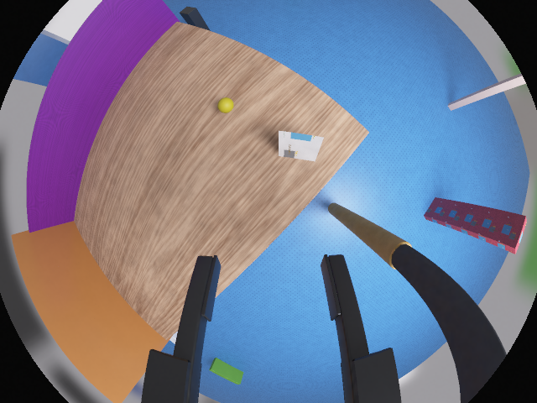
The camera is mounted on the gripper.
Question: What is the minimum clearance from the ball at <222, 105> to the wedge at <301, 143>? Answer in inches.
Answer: About 5.9 inches.

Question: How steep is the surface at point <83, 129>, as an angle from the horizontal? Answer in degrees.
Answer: About 90°.

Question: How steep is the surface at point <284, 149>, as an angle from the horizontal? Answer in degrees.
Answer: About 65°.

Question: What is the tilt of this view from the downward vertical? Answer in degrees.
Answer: About 10°.

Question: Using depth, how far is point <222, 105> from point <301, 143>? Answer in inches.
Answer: About 8.5 inches.

